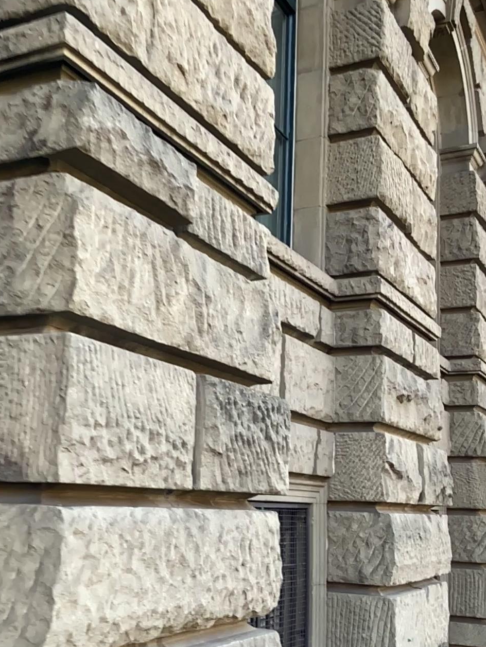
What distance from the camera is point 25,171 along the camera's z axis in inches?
107

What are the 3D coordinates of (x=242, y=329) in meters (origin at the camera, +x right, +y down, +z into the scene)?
(0.00, 0.03, 3.61)

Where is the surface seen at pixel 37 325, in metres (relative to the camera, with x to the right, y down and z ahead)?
(-0.64, 0.01, 2.57)

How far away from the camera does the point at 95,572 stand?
7.90ft

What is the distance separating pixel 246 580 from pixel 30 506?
1.26m

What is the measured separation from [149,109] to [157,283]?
66cm

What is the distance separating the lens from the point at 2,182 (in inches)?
103

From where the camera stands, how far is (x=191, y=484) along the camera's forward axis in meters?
3.00

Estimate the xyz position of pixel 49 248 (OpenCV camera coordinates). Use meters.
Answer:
(-0.59, -0.23, 2.53)

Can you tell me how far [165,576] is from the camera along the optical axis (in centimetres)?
275

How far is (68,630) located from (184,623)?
691 mm

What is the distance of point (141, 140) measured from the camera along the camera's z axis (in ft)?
9.57

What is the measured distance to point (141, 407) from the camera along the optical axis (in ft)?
8.98

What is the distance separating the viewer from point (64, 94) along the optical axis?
2.61 m

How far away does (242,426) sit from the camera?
133 inches
